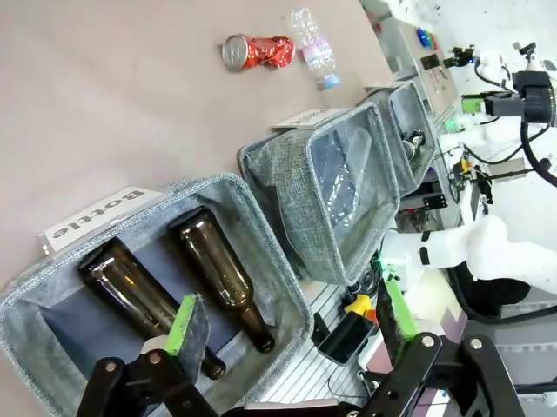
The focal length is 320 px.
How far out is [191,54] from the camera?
389 mm

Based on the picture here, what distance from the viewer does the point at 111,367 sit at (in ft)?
0.283

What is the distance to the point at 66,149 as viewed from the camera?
0.880 feet

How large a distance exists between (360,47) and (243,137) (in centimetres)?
55.5

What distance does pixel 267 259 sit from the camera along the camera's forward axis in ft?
1.209

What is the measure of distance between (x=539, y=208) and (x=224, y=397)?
3479 mm

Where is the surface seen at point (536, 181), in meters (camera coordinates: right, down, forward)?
(2.542, -0.315, 2.356)

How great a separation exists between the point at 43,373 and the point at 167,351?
9.12 inches

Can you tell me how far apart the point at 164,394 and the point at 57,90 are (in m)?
0.329

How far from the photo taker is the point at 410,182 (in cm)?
67.6

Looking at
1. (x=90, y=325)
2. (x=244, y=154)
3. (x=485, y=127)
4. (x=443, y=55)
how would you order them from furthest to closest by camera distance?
1. (x=443, y=55)
2. (x=485, y=127)
3. (x=244, y=154)
4. (x=90, y=325)

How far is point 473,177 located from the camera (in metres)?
2.042

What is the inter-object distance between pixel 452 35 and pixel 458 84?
52.8 cm

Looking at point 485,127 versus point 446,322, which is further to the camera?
point 485,127

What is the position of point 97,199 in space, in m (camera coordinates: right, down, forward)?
(-0.188, -0.014, 0.290)

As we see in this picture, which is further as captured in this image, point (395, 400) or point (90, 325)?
point (90, 325)

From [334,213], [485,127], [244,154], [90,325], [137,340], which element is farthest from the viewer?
[485,127]

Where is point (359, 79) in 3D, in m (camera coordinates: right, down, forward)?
(0.202, -0.336, 0.728)

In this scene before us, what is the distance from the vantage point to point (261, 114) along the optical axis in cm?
47.3

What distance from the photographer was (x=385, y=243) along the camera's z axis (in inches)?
36.83

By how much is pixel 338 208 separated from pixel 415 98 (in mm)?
492

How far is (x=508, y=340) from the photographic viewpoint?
2.530 m

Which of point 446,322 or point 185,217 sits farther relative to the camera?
point 446,322
